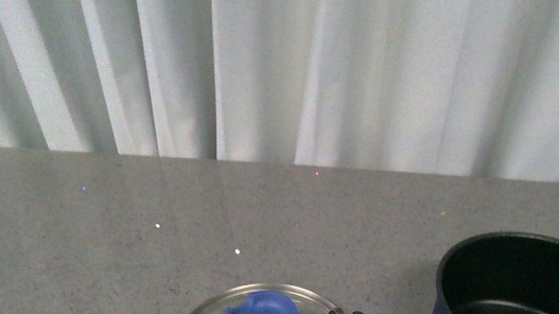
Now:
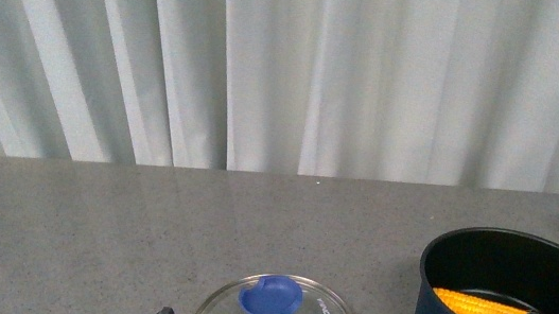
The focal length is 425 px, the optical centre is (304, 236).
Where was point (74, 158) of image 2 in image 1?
[51, 147]
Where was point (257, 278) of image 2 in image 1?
[247, 291]
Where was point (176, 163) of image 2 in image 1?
[161, 152]
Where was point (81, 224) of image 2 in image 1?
[53, 224]
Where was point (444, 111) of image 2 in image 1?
[457, 94]
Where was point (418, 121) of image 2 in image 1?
[427, 105]
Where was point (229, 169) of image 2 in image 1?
[219, 158]
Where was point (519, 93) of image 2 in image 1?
[541, 73]
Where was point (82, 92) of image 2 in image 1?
[54, 75]
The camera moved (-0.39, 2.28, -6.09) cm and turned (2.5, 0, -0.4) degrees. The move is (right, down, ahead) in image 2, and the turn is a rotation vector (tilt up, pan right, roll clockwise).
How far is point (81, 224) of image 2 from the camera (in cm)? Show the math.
In image 1: (53, 224)
Lens distortion: small
Without the rotation = (53, 224) rotated by (-2.5, 0, 0.4) degrees = (53, 241)
Disparity in x = 53 - 81 = -28 px
Pixels from centre = 53 - 304 = -251 px
Depth = (focal length × move right - pixels from centre × move ahead) / disparity = (425 × (-0.39) - (-251) × (-6.09)) / (-28) = (-165.75 - 1528.59) / (-28) = -1694.34 / (-28) = 60.5 cm
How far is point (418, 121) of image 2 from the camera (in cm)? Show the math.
In image 1: (427, 105)
Lens distortion: small
Without the rotation = (427, 105) rotated by (-2.5, 0, 0.4) degrees = (426, 126)
Disparity in x = 426 - 418 = 8 px, too small to triangulate
Estimated depth ≈ 67.1 cm
